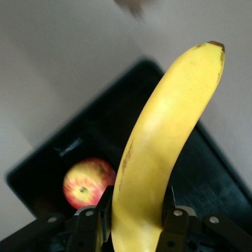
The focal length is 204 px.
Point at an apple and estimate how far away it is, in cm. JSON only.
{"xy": [88, 182], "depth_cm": 27.5}
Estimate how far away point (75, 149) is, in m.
0.337
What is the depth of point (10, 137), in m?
0.356
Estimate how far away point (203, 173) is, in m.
0.312
